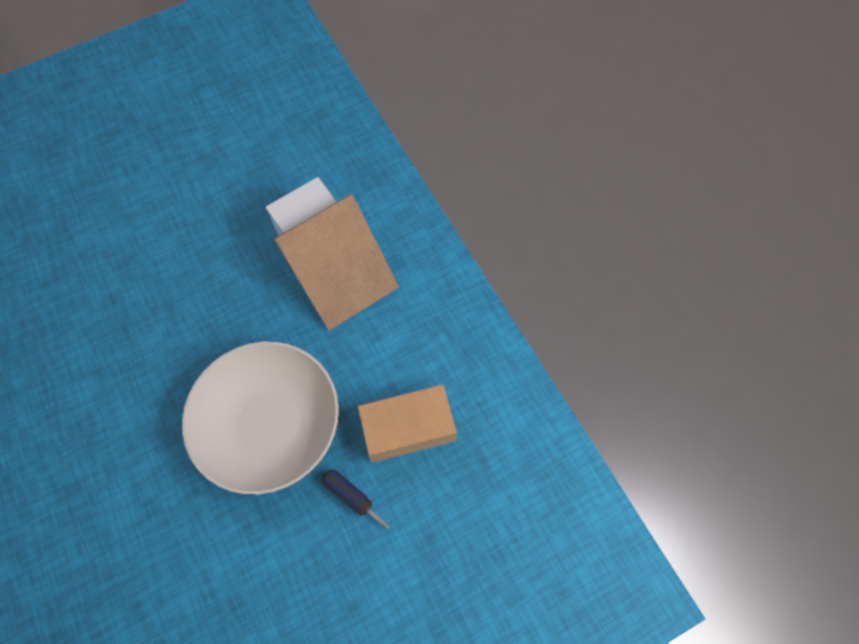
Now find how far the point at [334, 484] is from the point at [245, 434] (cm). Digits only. 13.8
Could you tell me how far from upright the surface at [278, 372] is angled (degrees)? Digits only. 53
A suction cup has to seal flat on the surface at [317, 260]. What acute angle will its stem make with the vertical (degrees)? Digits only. 49
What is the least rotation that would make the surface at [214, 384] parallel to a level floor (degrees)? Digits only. 52
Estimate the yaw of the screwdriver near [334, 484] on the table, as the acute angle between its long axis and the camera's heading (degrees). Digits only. 49
